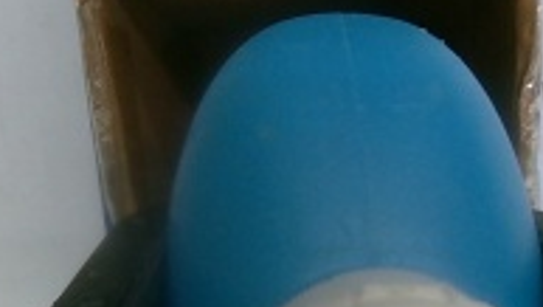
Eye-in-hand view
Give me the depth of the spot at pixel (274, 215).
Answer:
7.7 centimeters
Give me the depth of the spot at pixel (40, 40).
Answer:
30.9 centimeters
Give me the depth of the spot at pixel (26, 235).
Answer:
31.4 centimeters
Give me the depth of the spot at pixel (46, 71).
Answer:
30.9 centimeters
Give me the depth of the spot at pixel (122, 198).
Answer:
14.2 centimeters
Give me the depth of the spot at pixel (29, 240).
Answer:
31.4 centimeters
